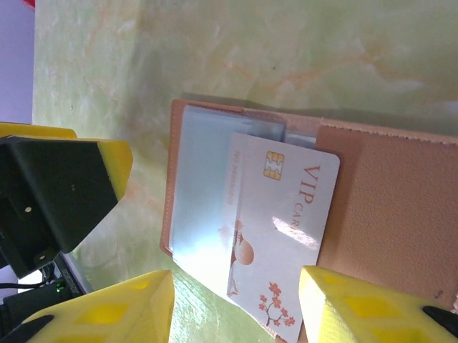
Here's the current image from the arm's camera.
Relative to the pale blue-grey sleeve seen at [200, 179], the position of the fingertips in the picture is lower.
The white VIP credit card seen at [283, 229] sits 4 centimeters from the gripper's fingertips.
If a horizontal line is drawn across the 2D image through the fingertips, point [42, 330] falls below it.
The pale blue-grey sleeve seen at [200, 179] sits 8 centimeters from the gripper's fingertips.
